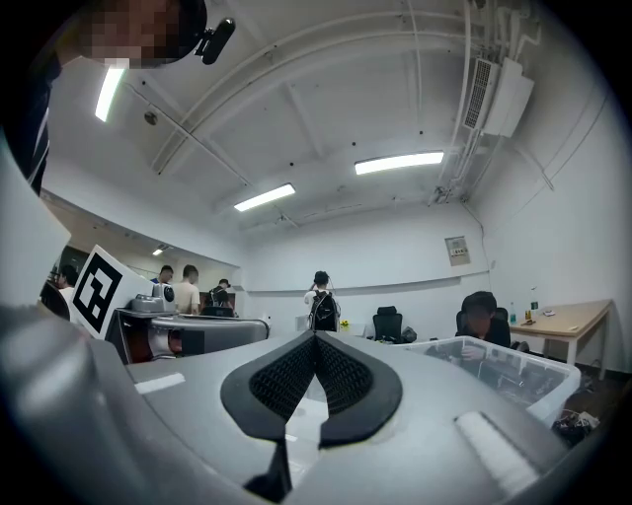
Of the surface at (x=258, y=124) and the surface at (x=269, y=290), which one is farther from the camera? the surface at (x=269, y=290)
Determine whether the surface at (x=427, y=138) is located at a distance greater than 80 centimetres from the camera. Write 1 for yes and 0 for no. 1
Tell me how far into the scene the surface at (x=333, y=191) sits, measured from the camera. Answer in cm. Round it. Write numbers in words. two hundred eighty-one centimetres
